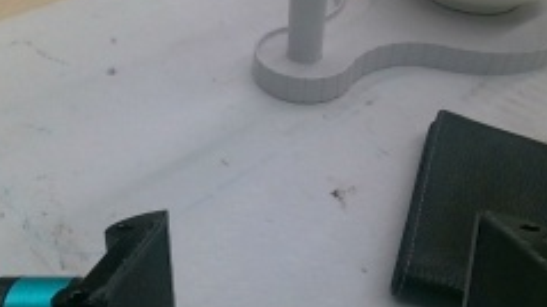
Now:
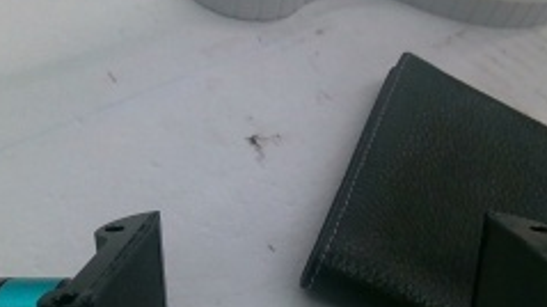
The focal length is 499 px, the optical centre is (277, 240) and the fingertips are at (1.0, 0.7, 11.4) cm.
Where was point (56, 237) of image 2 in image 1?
[212, 280]
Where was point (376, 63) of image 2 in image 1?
[418, 120]
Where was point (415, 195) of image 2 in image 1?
[466, 217]
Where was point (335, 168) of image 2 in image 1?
[401, 205]
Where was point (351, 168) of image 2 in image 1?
[413, 203]
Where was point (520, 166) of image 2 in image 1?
[546, 184]
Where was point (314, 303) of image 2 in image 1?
[404, 306]
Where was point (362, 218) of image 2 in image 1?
[429, 238]
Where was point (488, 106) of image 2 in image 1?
[513, 141]
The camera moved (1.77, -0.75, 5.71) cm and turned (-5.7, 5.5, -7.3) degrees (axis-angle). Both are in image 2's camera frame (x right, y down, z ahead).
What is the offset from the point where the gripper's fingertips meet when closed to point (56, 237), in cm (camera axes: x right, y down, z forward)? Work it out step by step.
Same point in image 1: (212, 280)
Lens distortion: small
Without the rotation = (212, 280) rotated by (5.7, -5.5, 7.3) degrees = (161, 219)
Parallax in x = 161 - 56 = 105 px
Pixels from centre = 161 - 277 = -116 px
Depth = (focal length * move right - pixels from centre * move ahead) / parallax = (499 * 1.77 - (-116) * 5.71) / 105 = (883.23 - (-662.36)) / 105 = 1545.59 / 105 = 14.7 cm
Right of the camera = (x - centre x) * depth / focal length = (56 - 277) * 14.7 / 499 = -6.5 cm
Down from the camera = (y - centre y) * depth / focal length = (237 - 240) * 14.7 / 499 = -0.1 cm
From the fingertips = (right, down, depth) - fingertips = (-6.5, -0.1, 14.7) - (1.0, 0.7, 11.4) = (-7.5, -0.8, 3.3) cm
Would closing now pinch that exact spot? no
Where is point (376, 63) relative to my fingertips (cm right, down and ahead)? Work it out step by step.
Same point in image 1: (418, 120)
Lens distortion: small
Without the rotation = (418, 120) rotated by (5.7, -5.5, 7.3) degrees = (388, 86)
Parallax in y = 86 - 63 = 23 px
Pixels from centre = 86 - 240 = -154 px
Depth = (focal length * move down - pixels from centre * move ahead) / parallax = (499 * (-0.75) - (-154) * 5.71) / 23 = (-374.25 - (-879.34)) / 23 = 505.09 / 23 = 22.0 cm
Right of the camera = (x - centre x) * depth / focal length = (376 - 277) * 22.0 / 499 = 4.4 cm
Down from the camera = (y - centre y) * depth / focal length = (63 - 240) * 22.0 / 499 = -7.8 cm
From the fingertips = (right, down, depth) - fingertips = (4.4, -7.8, 22.0) - (1.0, 0.7, 11.4) = (3.4, -8.5, 10.6) cm
Would closing now pinch that exact spot? no
